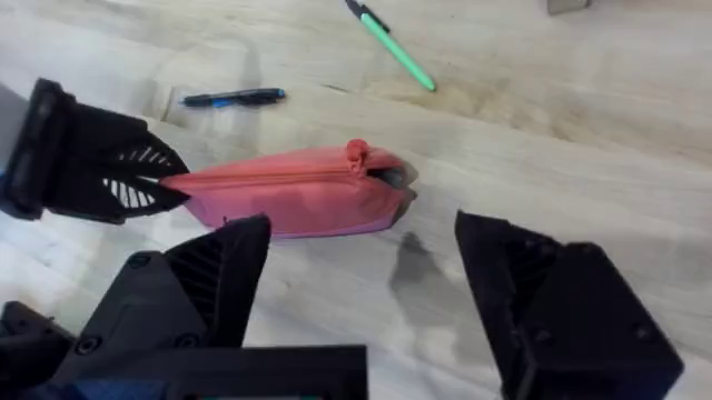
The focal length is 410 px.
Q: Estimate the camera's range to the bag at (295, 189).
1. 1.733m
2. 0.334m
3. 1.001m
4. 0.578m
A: 2
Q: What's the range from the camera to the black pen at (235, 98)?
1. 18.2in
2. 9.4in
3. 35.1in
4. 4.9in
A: 1
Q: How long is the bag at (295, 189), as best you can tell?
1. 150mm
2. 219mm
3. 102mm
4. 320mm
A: 2
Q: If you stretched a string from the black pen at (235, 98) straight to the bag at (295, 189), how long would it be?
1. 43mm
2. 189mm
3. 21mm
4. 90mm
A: 2
